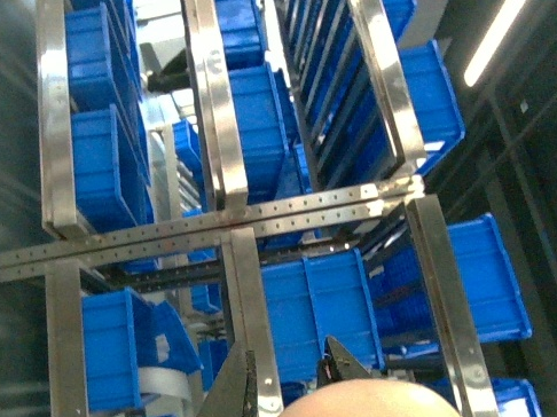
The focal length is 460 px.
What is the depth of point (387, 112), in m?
1.406
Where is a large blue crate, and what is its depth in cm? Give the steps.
Pixel: (238, 16)
Endpoints: (219, 25), (260, 17)
Size in pixels = √((260 - 219)² + (25 - 17)²) = 42 px
Real size ≈ 14.6 cm
Distance from the camera = focal length · real size / size in pixels = 460 · 14.6 / 42 = 159.9 cm
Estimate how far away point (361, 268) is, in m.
1.362
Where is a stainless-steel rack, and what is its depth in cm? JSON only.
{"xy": [73, 266], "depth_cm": 139.7}
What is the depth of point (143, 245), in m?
1.494
